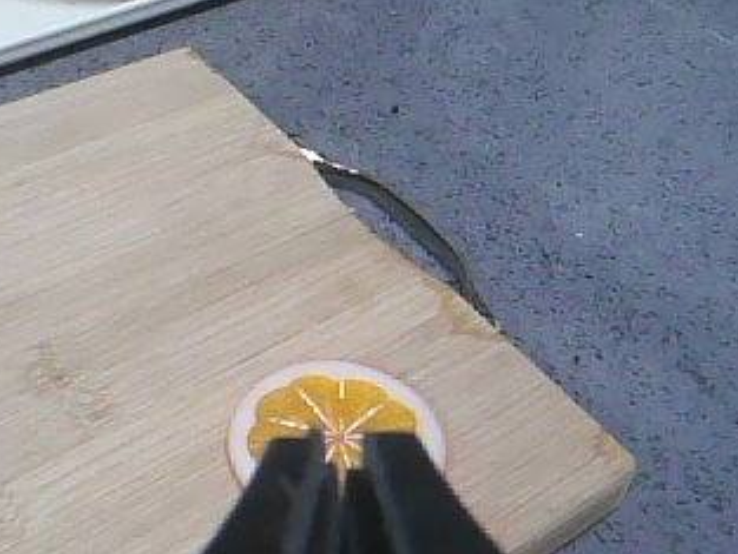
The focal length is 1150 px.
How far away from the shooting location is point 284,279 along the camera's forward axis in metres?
0.357

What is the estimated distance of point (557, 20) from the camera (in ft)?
1.647

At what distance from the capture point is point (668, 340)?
37.1 cm

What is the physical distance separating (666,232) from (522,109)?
0.265 feet

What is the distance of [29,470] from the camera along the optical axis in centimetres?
30.3

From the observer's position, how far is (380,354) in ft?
1.104

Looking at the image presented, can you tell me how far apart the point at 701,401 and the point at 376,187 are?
132 millimetres

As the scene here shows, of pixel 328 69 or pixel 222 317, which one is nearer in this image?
pixel 222 317

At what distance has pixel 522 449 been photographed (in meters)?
0.317

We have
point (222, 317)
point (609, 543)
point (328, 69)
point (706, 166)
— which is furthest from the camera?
point (328, 69)

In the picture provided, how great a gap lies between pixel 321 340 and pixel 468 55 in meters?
0.185

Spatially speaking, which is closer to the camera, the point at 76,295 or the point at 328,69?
the point at 76,295

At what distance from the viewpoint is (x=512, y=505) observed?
0.998 feet

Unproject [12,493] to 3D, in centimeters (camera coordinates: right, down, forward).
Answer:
(-9.2, 5.6, 29.8)

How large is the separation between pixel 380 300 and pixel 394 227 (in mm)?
50

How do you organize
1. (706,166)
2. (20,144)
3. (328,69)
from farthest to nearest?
(328,69), (706,166), (20,144)

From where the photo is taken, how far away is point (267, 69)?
1.519ft

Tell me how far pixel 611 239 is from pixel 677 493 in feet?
0.343

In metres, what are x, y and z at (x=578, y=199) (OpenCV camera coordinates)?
(0.075, -0.028, 0.417)

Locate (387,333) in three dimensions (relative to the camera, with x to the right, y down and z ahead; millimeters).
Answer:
(6, 17, 343)

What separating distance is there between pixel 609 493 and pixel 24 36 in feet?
0.922

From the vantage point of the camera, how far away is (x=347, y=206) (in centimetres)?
40.2
